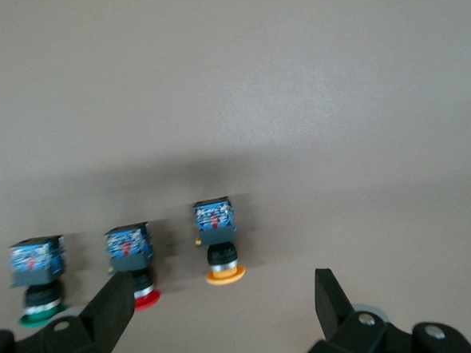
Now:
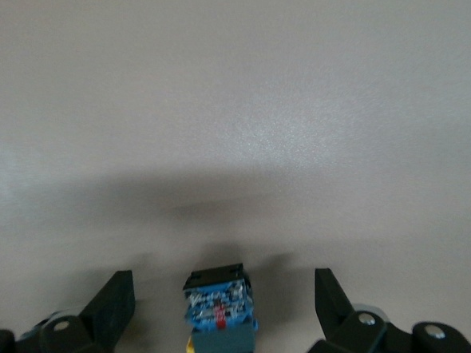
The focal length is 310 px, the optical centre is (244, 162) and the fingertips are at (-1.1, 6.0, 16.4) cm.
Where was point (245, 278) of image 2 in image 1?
[228, 201]
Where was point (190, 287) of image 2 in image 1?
[197, 206]
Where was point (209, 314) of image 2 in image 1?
[208, 220]
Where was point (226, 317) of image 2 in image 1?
[217, 221]
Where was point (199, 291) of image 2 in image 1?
[202, 208]
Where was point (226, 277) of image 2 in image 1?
[217, 201]
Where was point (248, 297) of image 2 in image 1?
[230, 212]
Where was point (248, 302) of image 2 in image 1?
[230, 214]
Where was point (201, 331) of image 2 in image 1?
[204, 230]
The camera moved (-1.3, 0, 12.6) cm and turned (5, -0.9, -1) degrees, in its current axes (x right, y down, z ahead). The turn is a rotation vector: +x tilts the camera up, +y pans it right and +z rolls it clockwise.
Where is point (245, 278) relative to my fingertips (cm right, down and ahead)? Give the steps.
Same point in image 1: (228, 201)
Lens distortion: small
With the camera's turn undone = (228, 201) rotated by (-5, 0.9, 1) degrees = (232, 229)
Parallax in y = 229 − 278 = -49 px
Pixels from centre = 229 − 162 = 67 px
Depth = (focal length × move down − pixels from centre × move ahead) / parallax = (310 × 0 − 67 × 12.6) / (-49) = (0 − 844.2) / (-49) = -844.2 / (-49) = 17.2 cm
Right of the camera = (x − centre x) × depth / focal length = (245 − 244) × 17.2 / 310 = 0.1 cm
Down from the camera = (y − centre y) × depth / focal length = (278 − 162) × 17.2 / 310 = 6.4 cm
From the fingertips = (right, down, depth) − fingertips = (0.1, 6.4, 17.2) − (-1.1, 6.0, 16.4) = (1.2, 0.4, 0.8) cm
Between the fingers? maybe
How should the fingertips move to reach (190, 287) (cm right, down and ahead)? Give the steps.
Same point in image 1: (197, 206)
Lens distortion: small
With the camera's turn undone = (197, 206) rotated by (-5, 0.9, 1) degrees = (200, 233)
Parallax in y = 233 − 287 = -54 px
Pixels from centre = 233 − 162 = 71 px
Depth = (focal length × move down − pixels from centre × move ahead) / parallax = (310 × 0 − 71 × 12.6) / (-54) = (0 − 894.6) / (-54) = -894.6 / (-54) = 16.6 cm
Right of the camera = (x − centre x) × depth / focal length = (190 − 244) × 16.6 / 310 = -2.9 cm
Down from the camera = (y − centre y) × depth / focal length = (287 − 162) × 16.6 / 310 = 6.7 cm
From the fingertips = (right, down, depth) − fingertips = (-2.9, 6.7, 16.6) − (-1.1, 6.0, 16.4) = (-1.8, 0.7, 0.2) cm
Between the fingers? yes
